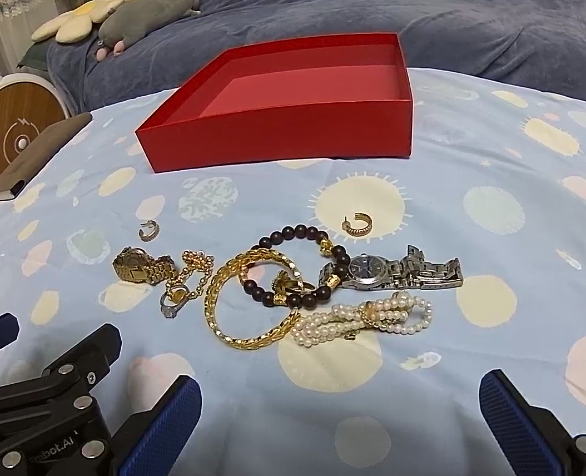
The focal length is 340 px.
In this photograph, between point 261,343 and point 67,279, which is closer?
point 261,343

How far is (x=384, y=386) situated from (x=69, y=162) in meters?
0.490

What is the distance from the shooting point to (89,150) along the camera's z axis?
41.4cm

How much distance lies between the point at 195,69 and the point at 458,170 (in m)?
0.896

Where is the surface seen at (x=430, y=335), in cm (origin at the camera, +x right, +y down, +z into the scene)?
(6.7, 4.8, 15.4)

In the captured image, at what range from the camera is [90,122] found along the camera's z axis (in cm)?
51.6

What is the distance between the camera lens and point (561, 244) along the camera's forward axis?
0.174 meters

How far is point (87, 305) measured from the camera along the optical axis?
8.39 inches

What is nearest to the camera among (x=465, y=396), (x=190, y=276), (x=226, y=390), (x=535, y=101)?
(x=465, y=396)

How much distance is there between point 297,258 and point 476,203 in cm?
12.9

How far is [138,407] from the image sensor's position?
153 mm

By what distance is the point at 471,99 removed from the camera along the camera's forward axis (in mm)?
319

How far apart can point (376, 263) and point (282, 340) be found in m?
0.068

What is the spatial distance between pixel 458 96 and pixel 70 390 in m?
0.407

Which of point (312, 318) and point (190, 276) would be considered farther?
point (190, 276)

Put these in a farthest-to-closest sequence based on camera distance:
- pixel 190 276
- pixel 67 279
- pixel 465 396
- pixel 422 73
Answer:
1. pixel 422 73
2. pixel 67 279
3. pixel 190 276
4. pixel 465 396

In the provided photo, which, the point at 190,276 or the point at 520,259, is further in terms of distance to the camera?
the point at 190,276

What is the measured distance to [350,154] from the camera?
0.869ft

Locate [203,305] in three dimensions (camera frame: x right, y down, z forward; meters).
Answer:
(-0.054, 0.039, 0.194)

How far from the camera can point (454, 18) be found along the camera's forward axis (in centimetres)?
66.2

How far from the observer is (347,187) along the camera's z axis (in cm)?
24.3

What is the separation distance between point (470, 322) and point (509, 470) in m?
0.078

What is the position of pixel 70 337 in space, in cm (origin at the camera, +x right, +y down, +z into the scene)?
(-15.8, 6.3, 19.6)
